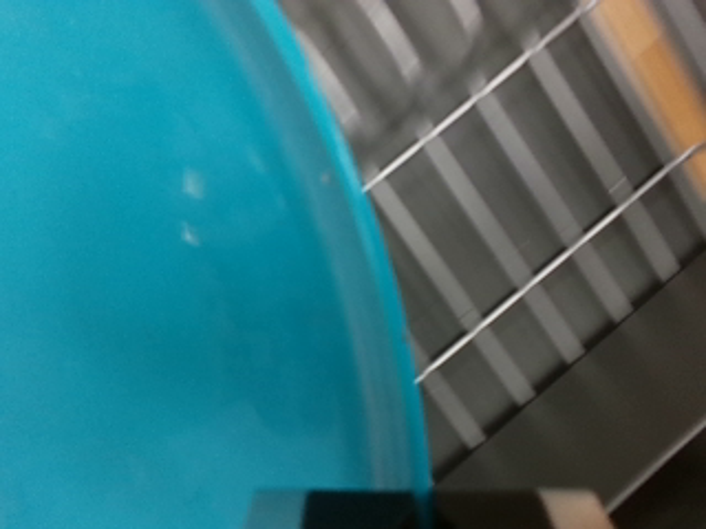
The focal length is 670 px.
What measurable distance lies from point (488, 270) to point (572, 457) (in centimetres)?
9.1

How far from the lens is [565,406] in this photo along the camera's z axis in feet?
0.990

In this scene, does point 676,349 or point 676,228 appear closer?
point 676,349

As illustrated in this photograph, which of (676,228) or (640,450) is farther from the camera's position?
(676,228)

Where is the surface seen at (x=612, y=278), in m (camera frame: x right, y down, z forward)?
(0.121, 0.008, 0.331)

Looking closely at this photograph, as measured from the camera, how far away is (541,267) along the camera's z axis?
325mm

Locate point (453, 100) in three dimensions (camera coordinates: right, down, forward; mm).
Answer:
(41, -75, 311)

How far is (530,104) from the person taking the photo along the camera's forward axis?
0.317 m

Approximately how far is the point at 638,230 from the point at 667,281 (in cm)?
3.0

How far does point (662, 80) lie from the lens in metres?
0.326

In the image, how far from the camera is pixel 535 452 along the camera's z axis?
0.939 feet

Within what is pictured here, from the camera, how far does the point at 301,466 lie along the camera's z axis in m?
0.142

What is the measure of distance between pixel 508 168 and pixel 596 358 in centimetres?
9.8

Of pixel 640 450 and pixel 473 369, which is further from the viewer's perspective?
pixel 473 369

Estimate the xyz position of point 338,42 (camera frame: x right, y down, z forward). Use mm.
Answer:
(-11, -98, 300)

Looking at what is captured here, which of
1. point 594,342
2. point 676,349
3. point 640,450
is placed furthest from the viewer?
point 594,342

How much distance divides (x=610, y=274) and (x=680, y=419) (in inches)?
3.28

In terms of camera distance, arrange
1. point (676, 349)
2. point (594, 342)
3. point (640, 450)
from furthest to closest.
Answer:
1. point (594, 342)
2. point (676, 349)
3. point (640, 450)

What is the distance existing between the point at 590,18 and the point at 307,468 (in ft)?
0.854

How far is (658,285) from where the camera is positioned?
0.335 metres

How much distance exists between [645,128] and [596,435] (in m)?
0.149

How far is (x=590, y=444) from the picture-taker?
10.98 inches

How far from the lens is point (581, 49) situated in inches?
12.47
